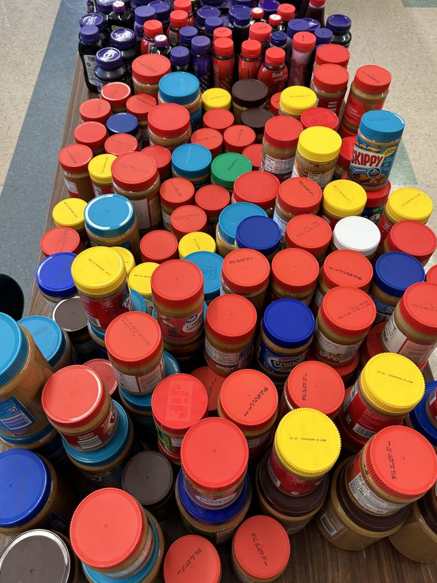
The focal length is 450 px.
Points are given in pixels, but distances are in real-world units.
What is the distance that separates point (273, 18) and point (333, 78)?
1.34 feet

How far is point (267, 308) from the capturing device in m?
0.84

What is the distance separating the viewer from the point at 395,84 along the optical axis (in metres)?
2.59

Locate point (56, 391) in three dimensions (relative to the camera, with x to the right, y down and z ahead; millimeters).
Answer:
(-251, 155, 703)

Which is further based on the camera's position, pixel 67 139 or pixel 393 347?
pixel 67 139

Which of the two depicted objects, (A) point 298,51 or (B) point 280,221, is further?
(A) point 298,51

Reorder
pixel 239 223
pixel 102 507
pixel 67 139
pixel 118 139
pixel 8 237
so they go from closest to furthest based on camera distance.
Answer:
pixel 102 507 → pixel 239 223 → pixel 118 139 → pixel 67 139 → pixel 8 237

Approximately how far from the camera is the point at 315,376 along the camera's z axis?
2.57 ft

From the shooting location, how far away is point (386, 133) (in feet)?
3.14

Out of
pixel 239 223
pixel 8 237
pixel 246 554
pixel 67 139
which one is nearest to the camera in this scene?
pixel 246 554

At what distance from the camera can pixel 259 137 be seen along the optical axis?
4.25 feet

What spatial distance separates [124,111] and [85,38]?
28 centimetres

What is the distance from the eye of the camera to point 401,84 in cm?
259

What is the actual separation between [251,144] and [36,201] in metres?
1.28

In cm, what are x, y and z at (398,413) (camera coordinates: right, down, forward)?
(28, 19, 71)

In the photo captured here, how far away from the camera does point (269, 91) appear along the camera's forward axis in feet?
4.55

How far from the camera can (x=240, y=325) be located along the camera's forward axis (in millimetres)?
812

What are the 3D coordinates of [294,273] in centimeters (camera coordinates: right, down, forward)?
(15, -4, 87)

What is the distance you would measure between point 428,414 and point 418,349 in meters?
0.11

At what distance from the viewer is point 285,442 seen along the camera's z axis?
68 cm

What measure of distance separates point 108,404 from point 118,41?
1.16 meters

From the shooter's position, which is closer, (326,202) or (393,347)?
(393,347)

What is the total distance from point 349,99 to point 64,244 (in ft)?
2.72
